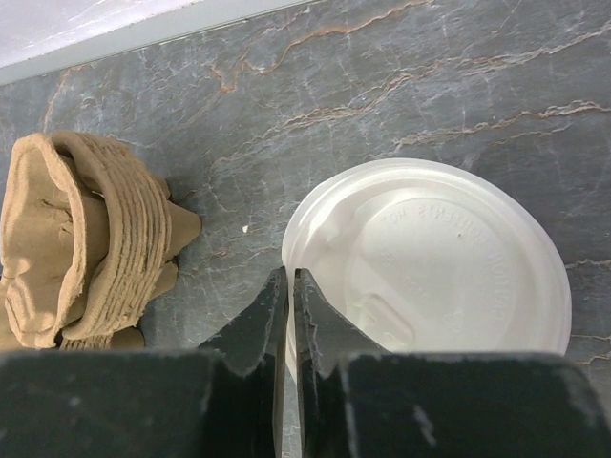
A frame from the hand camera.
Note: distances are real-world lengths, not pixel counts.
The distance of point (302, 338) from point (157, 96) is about 26.1cm.
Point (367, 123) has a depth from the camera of 19.9cm.
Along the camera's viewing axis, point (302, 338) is 8.7cm out.
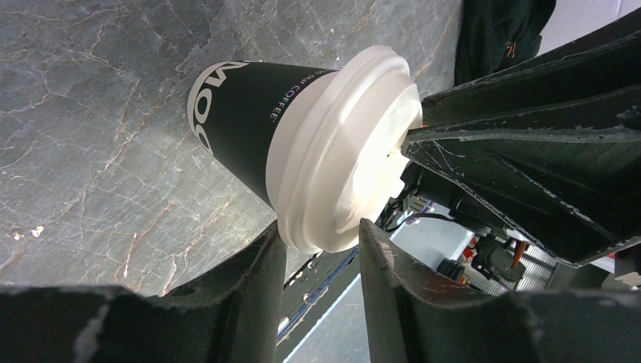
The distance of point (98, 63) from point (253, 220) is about 16.1cm.
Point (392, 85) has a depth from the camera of 12.2cm.
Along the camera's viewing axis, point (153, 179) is 20.3cm out.
